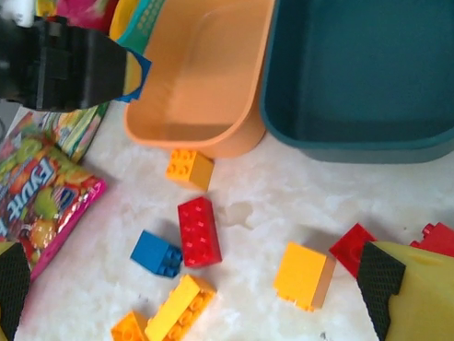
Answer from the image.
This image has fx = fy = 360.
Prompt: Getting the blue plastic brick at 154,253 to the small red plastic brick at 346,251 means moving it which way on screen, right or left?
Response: right

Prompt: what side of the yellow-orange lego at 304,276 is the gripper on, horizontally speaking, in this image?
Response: left

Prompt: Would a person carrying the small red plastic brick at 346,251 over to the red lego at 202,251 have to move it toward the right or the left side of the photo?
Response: left

